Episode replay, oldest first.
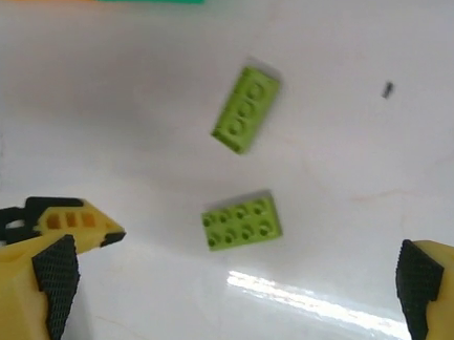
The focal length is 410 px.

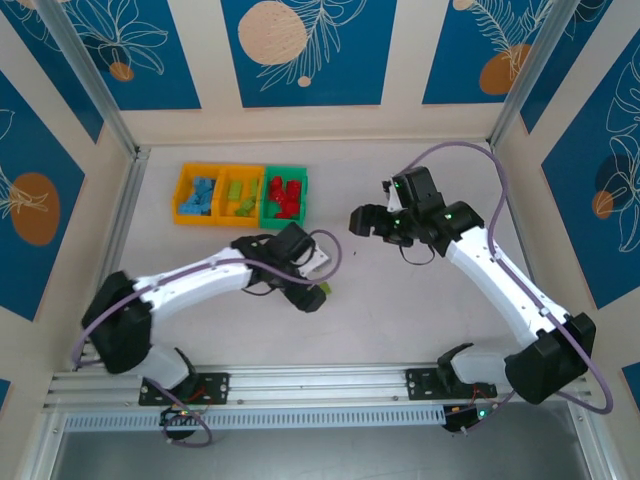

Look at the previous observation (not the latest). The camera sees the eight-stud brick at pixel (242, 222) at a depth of 32.0 centimeters.
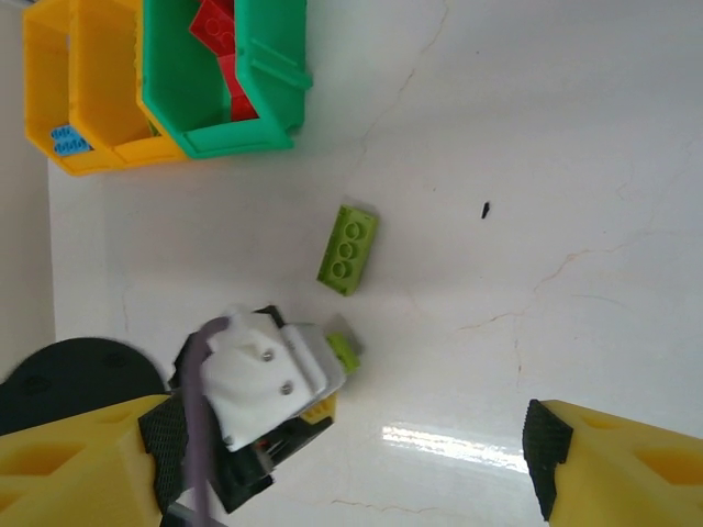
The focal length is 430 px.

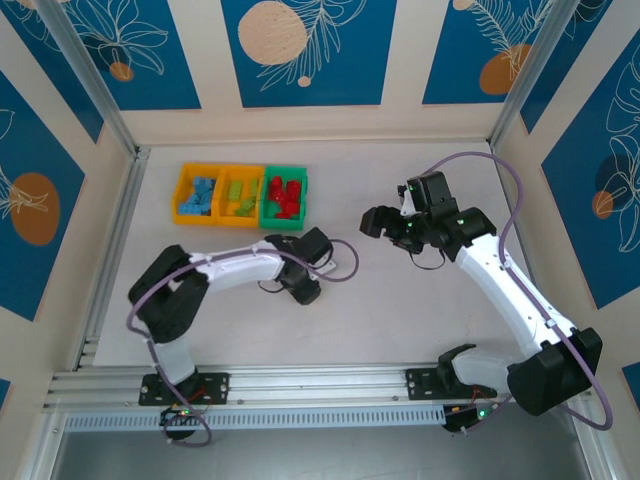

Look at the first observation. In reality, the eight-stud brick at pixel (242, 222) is 3.0 centimeters wide.
